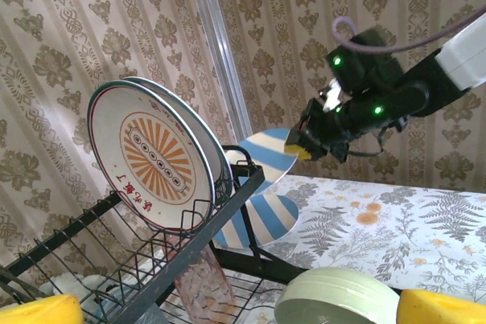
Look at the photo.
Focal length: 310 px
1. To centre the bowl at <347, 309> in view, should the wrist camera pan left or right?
Right.
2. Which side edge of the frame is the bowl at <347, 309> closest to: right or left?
Right.
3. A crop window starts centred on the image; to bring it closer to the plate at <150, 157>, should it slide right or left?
Left.
